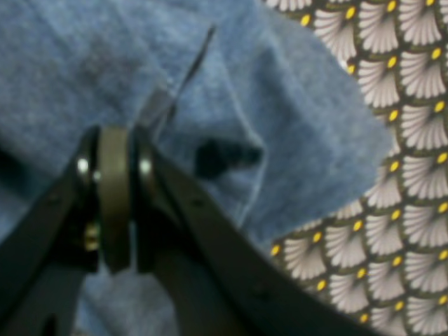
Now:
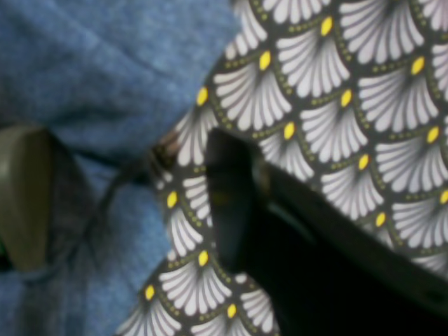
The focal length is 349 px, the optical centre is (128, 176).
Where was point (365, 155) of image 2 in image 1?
[397, 210]
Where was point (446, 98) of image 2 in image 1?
out of view
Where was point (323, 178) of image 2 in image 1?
[368, 217]
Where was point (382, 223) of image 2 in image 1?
[397, 264]
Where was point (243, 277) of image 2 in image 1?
hidden
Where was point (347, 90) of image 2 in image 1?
[396, 162]
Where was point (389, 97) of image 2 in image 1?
[420, 174]
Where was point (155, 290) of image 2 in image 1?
hidden
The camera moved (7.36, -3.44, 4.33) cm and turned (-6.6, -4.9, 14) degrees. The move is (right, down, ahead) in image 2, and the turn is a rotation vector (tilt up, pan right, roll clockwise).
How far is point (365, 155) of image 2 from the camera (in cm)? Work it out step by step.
Same point in image 1: (397, 210)
Lens distortion: small
With the camera's turn undone = (397, 210) rotated by (6.6, 4.9, -14) degrees = (445, 96)
Disparity in x = 445 - 365 = 80 px
Pixels from centre = 445 - 128 = 317 px
Depth = (focal length · move right - pixels from centre · move ahead) / disparity = (349 · 7.36 - 317 · 4.33) / 80 = (2568.64 - 1372.61) / 80 = 1196.03 / 80 = 15.0 cm
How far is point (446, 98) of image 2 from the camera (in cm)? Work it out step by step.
Same point in image 1: out of view, so can't triangulate
Depth by eye ≈ 14.4 cm
